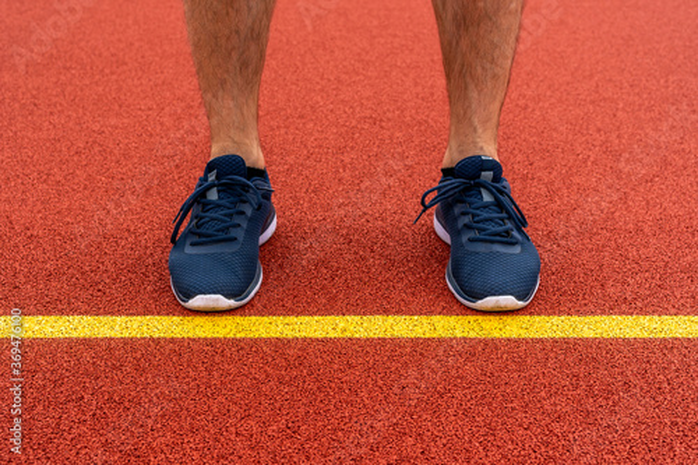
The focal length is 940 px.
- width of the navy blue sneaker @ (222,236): 100mm
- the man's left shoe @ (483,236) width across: 92mm
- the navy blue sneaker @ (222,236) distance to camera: 1079mm
